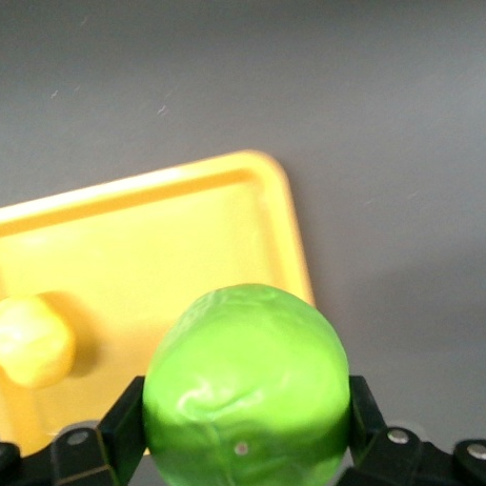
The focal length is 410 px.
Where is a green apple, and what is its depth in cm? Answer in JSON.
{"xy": [247, 386], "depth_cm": 12.7}
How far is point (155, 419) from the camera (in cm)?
13.2
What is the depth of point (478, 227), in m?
0.39
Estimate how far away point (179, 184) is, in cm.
36.6
